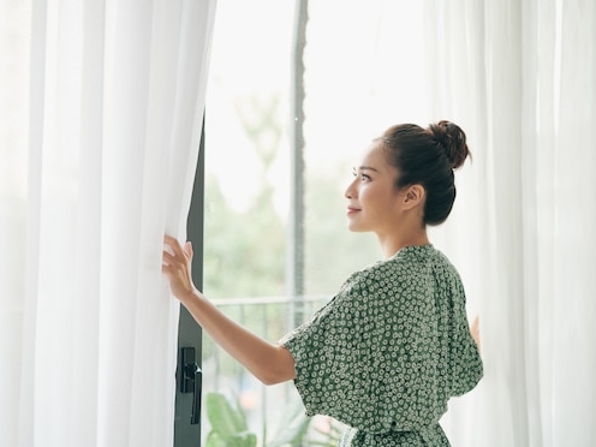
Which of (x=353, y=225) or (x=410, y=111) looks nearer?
(x=353, y=225)

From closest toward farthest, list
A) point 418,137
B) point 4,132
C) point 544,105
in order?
point 4,132, point 418,137, point 544,105

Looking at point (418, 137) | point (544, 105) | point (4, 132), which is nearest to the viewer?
point (4, 132)

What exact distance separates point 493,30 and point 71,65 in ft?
3.73

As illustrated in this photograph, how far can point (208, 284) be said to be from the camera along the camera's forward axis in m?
2.05

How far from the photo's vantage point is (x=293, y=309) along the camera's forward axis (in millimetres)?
2299

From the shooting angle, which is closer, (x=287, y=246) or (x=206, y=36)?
(x=206, y=36)

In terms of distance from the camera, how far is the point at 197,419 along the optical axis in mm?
1745

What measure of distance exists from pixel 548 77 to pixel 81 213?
132 centimetres

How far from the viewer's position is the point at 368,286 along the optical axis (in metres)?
1.59

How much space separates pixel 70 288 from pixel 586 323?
4.62ft

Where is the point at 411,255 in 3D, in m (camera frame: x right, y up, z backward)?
(0.26, -0.07, -1.68)

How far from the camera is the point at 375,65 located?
86.9 inches

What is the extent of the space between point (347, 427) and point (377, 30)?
1161 mm

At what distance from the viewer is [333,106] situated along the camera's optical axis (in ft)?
7.51

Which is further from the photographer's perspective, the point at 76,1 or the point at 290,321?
the point at 290,321

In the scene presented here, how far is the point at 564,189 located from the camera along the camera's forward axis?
208 centimetres

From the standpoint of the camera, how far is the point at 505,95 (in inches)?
79.6

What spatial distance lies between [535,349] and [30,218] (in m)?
1.37

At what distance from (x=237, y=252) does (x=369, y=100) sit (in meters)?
0.61

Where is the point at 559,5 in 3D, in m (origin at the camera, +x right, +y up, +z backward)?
(0.74, 0.62, -2.10)

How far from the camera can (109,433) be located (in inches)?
59.1

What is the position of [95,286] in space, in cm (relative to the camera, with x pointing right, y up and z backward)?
(-40, -12, -148)
